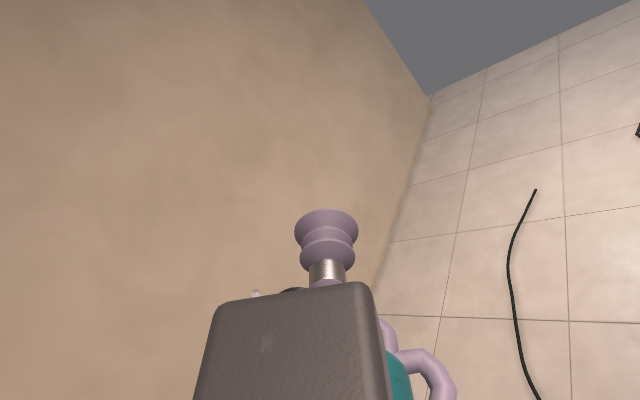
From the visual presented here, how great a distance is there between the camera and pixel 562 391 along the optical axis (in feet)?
4.478

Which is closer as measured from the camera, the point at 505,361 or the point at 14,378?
the point at 14,378

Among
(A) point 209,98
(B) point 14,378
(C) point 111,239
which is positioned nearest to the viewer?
(B) point 14,378

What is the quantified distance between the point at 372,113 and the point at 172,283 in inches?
80.61

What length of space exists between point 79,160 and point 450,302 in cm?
193.5

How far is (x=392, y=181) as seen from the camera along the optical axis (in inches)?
113.36

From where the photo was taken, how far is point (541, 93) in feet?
8.742

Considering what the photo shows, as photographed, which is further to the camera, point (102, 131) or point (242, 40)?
point (242, 40)

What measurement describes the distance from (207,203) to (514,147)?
2.106 m

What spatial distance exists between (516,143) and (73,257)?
267.4cm

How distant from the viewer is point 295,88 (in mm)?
2321

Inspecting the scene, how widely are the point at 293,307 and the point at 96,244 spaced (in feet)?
5.176

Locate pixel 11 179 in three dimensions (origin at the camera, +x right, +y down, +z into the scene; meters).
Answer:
(-1.094, -0.073, 1.234)

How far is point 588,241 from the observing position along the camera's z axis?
168.6 cm

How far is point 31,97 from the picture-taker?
132.4 cm

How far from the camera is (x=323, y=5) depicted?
2733 mm

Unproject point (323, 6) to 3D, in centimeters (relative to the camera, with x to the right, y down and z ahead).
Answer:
(2.7, -151.8, 273.0)

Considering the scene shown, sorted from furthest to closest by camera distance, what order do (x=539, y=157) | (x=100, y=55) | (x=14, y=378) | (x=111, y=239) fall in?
1. (x=539, y=157)
2. (x=100, y=55)
3. (x=111, y=239)
4. (x=14, y=378)

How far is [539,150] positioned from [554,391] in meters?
1.505

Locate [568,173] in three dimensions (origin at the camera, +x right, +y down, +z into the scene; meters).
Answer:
(1.444, -0.154, 2.021)

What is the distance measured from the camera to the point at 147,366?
1.400 metres

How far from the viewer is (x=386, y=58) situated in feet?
10.620

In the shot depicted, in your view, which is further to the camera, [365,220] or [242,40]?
[365,220]
